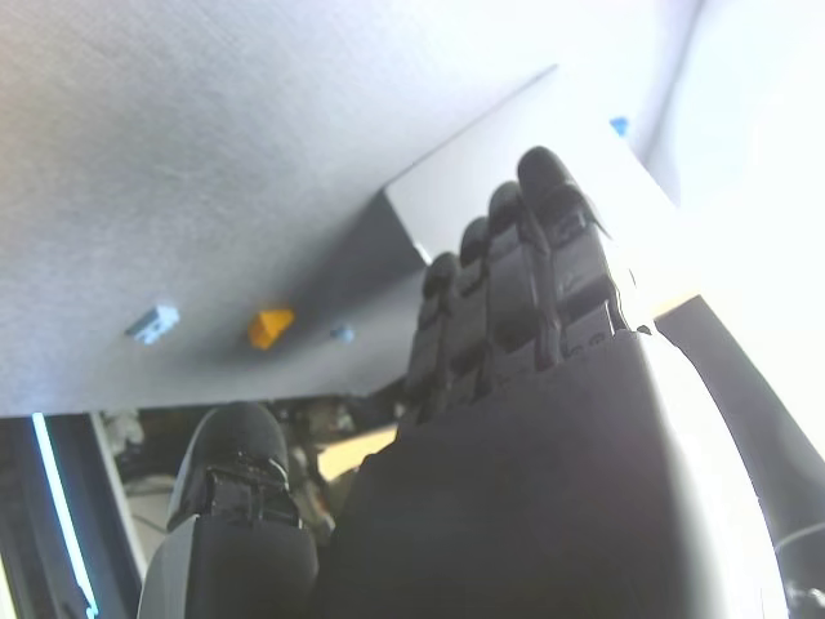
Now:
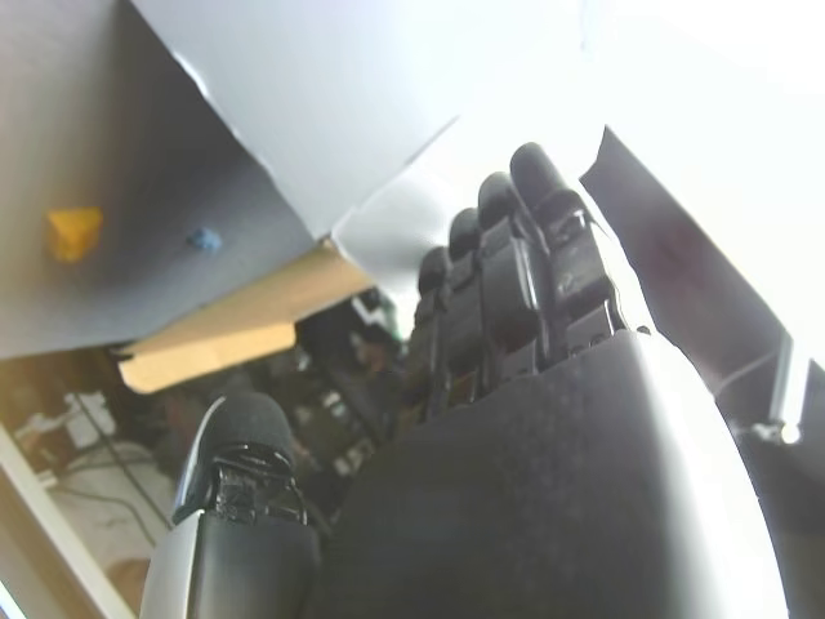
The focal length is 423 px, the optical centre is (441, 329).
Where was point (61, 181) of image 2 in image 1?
[281, 293]
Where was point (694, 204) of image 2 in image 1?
[769, 367]
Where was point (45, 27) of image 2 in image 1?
[328, 209]
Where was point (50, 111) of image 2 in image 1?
[302, 253]
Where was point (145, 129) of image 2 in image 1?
[348, 264]
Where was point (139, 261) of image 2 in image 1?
[294, 344]
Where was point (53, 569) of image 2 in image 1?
[133, 596]
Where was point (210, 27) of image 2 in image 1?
[447, 234]
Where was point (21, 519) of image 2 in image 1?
[119, 542]
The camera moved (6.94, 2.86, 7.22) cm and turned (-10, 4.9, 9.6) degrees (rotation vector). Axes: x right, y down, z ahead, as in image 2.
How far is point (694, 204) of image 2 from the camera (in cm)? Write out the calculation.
In image 1: (769, 367)
Lens distortion: small
Without the rotation = (769, 367) rotated by (10, -4.9, -9.6) degrees = (713, 244)
Disparity in y = 244 - 204 = 40 px
Pixels from centre = 244 - 329 = -85 px
Depth = (focal length * move down - pixels from centre * move ahead) / disparity = (423 * 2.86 - (-85) * 7.22) / 40 = (1209.78 - (-613.7)) / 40 = 1823.48 / 40 = 45.6 cm
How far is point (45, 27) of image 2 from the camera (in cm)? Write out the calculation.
In image 1: (328, 209)
Lens distortion: too large to triangulate
Estimated depth ≈ 19.2 cm
